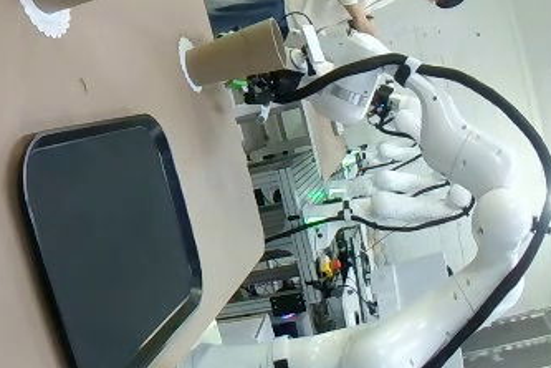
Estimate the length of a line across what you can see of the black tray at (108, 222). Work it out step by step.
Physical span: about 26.1 cm
Edges: (82, 126), (145, 365)
Span in the image = sqrt((145 - 82)^2 + (365 - 126)^2) = 247 px
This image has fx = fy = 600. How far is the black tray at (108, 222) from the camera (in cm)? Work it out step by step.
Distance = focal length * physical span / span in the image = 600 * 26.1 / 247 = 63.4 cm
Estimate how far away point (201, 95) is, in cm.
101.4
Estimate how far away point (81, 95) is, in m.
0.636
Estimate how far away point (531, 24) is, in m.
4.267
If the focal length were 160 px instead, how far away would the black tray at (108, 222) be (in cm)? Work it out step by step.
Distance = focal length * physical span / span in the image = 160 * 26.1 / 247 = 16.9 cm
